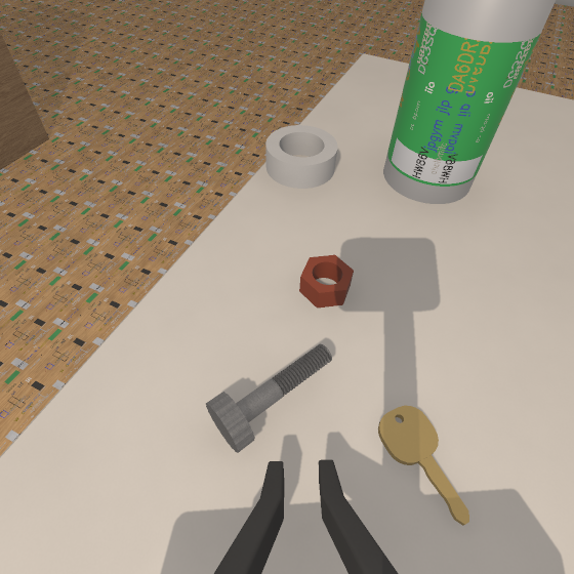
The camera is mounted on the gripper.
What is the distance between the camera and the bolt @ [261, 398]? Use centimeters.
17.5 cm
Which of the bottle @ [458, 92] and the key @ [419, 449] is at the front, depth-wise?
The key
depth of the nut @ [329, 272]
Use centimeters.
23.6 cm
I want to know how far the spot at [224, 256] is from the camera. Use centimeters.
24.9 cm
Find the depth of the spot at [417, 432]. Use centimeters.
18.1 cm
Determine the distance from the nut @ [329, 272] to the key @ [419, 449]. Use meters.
0.103 m
